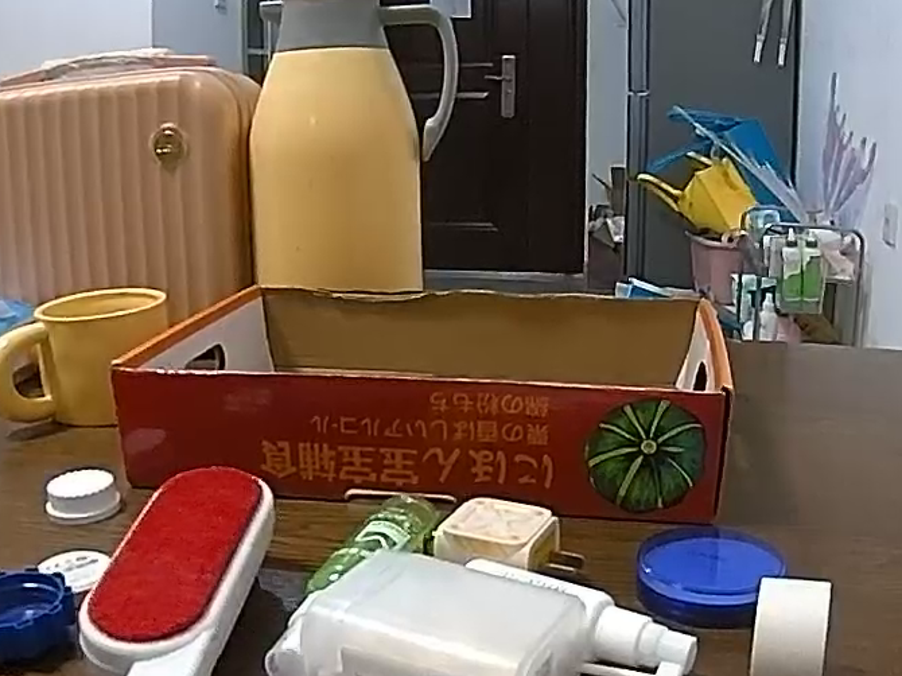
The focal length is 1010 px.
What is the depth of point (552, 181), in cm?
484.0
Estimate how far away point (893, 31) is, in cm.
189.4
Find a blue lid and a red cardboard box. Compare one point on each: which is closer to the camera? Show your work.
Blue lid: at (703, 575), depth: about 41.9 cm
Red cardboard box: at (591, 406), depth: about 48.3 cm
Depths: 41.9 < 48.3
Answer: blue lid
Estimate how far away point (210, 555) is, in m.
0.380
